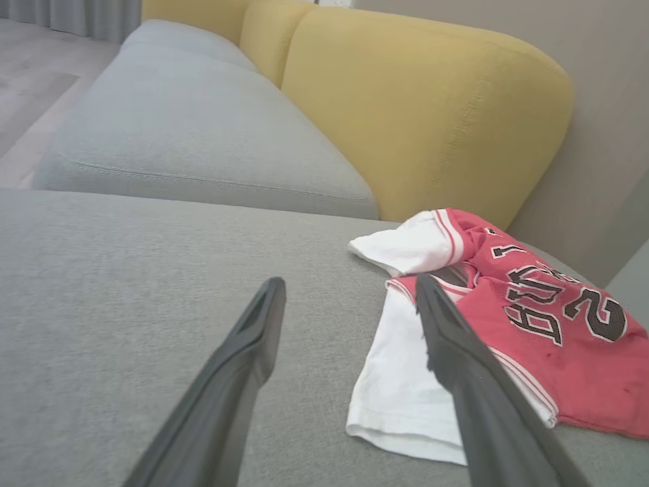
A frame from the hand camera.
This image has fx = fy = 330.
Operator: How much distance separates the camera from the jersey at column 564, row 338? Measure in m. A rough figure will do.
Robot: The jersey at column 564, row 338 sits about 0.29 meters away.
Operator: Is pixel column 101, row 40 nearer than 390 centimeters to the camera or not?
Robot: Yes.
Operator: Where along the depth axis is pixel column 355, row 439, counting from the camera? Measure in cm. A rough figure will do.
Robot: Roughly 18 centimeters.
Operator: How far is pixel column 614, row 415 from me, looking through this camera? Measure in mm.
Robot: Approximately 236 millimeters.
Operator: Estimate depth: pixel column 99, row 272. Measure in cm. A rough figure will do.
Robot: It's 24 centimeters away.
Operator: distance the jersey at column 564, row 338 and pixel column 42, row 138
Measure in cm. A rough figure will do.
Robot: My estimate is 154 centimeters.
